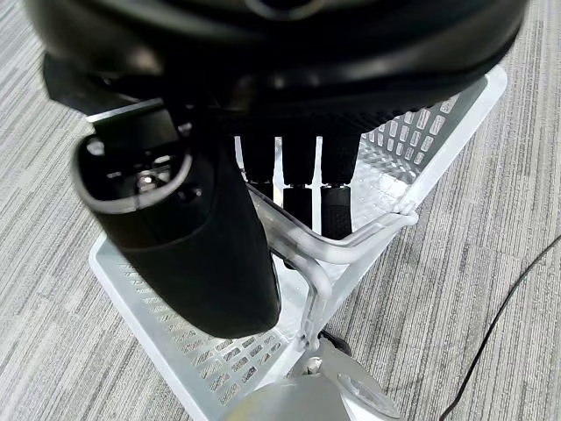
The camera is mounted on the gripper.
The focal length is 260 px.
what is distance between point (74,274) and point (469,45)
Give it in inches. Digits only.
36.9
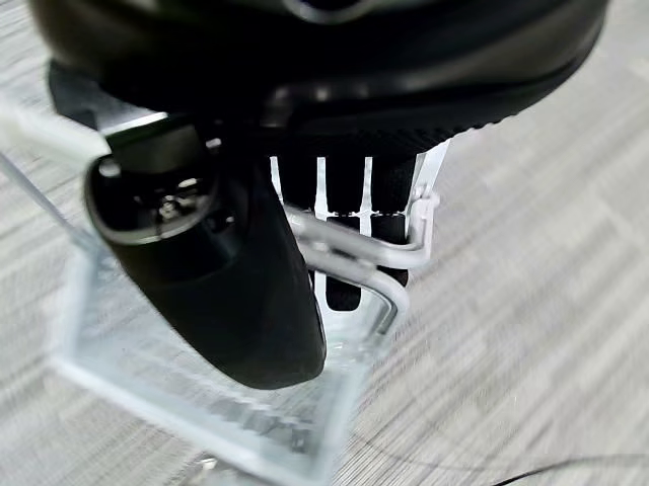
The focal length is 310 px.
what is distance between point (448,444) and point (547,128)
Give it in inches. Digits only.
31.6
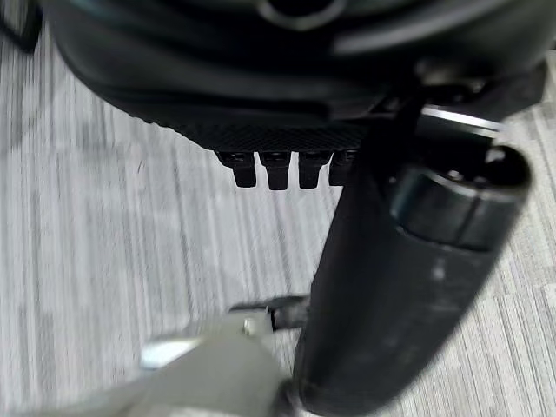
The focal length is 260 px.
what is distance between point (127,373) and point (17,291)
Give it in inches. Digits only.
10.6
